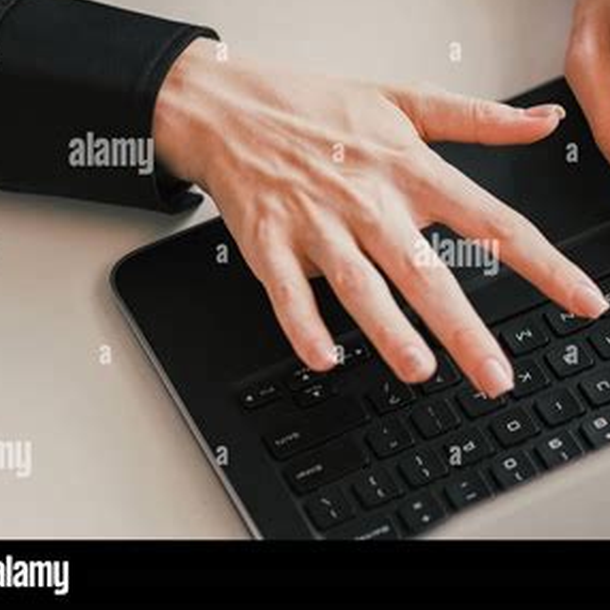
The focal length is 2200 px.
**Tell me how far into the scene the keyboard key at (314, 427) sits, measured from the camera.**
81.4 cm

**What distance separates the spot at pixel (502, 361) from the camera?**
80.9 cm

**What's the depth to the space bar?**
86.2 cm

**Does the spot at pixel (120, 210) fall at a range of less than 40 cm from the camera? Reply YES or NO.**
NO

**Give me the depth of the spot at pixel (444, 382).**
82.6 cm

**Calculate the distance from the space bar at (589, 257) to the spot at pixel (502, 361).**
7.5 cm

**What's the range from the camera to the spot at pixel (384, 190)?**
86.6 cm

